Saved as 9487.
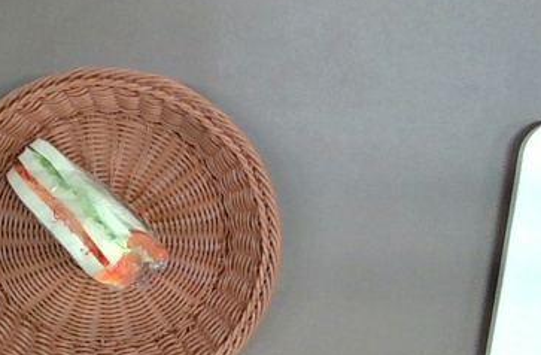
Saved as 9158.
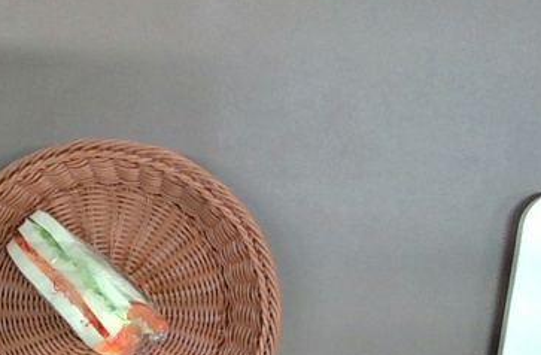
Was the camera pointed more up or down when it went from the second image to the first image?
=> down
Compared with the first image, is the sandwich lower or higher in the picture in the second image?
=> lower
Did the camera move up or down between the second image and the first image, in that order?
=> down
